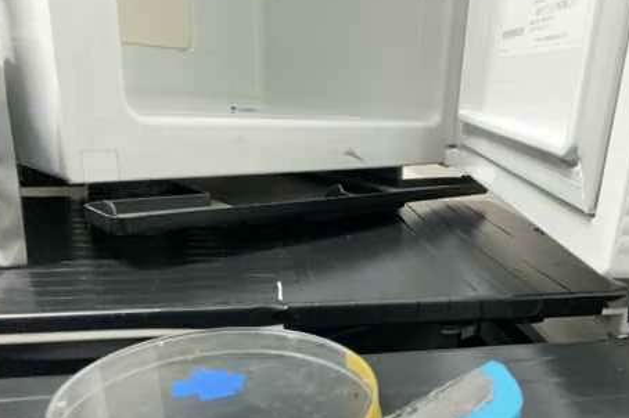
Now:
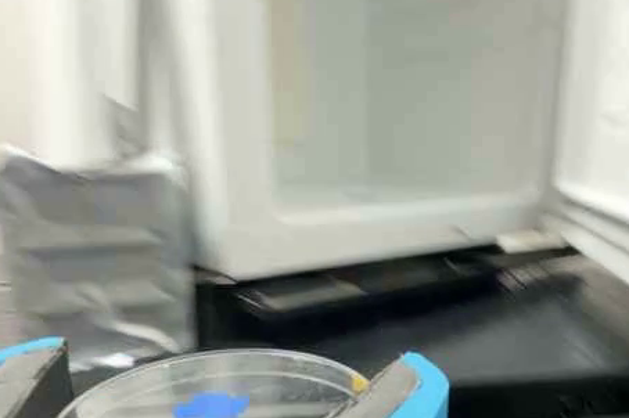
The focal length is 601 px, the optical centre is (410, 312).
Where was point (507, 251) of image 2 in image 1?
[406, 181]
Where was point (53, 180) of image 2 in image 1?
out of view
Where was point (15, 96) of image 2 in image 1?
out of view
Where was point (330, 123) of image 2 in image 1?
[223, 34]
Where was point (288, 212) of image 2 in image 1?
[147, 112]
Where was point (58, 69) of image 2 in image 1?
out of view
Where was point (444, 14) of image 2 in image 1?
out of view
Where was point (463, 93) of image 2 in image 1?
[367, 8]
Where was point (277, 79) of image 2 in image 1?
out of view
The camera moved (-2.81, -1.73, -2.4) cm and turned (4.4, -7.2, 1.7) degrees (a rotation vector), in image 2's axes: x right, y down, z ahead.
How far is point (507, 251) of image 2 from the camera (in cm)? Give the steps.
Match in image 1: (406, 181)
Lens distortion: small
With the camera's turn undone = (406, 181) rotated by (-4.4, 7.2, -1.7) degrees = (478, 227)
Parallax in x = 478 - 507 = -29 px
Pixels from centre = 478 - 410 = 68 px
Depth = (focal length * move right - pixels from centre * move ahead) / parallax = (601 * (-2.81) - 68 * (-2.4)) / (-29) = (-1688.81 - (-163.2)) / (-29) = -1525.61 / (-29) = 52.6 cm
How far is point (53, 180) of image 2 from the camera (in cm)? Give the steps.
Match in image 1: out of view, so can't triangulate
Estimated depth ≈ 32.5 cm
